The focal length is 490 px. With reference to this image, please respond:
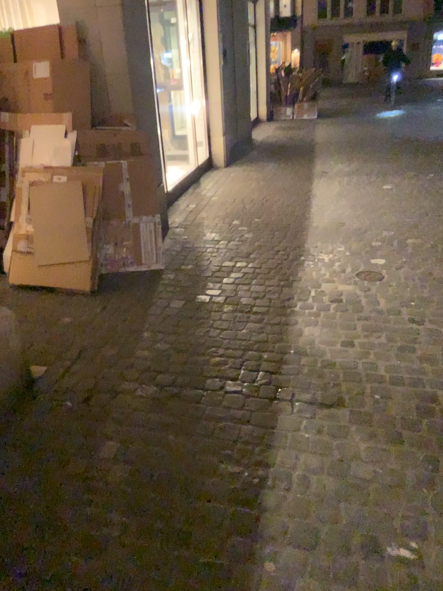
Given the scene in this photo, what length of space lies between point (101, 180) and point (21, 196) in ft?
1.84

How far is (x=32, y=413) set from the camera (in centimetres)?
215

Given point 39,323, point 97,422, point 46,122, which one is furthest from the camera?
point 46,122

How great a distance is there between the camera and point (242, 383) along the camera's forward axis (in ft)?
7.59

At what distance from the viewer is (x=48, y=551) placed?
1524 millimetres

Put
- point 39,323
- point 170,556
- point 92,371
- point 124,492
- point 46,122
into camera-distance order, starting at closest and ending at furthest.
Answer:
point 170,556 < point 124,492 < point 92,371 < point 39,323 < point 46,122

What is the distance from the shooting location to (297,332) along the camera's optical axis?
2.73 meters

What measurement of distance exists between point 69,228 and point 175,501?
6.99ft

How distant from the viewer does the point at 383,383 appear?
2273 millimetres

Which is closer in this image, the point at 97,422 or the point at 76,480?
the point at 76,480

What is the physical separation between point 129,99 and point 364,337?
2470 mm

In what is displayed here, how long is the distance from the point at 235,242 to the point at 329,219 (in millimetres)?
1083

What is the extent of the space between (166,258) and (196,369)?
1.62 meters

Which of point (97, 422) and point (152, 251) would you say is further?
point (152, 251)

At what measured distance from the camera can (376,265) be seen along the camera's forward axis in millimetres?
3602

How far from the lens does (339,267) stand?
3578mm

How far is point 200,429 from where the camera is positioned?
2.02 meters

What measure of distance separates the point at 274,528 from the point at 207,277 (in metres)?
2.14

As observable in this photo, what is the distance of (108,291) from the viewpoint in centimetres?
335

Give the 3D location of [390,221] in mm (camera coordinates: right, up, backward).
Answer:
(1578, 627, -4570)

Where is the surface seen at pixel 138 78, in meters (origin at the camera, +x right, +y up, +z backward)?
(-0.62, 1.59, -3.70)

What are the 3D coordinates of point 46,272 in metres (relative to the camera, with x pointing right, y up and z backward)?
(-1.18, 0.11, -3.31)

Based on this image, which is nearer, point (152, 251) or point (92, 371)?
point (92, 371)
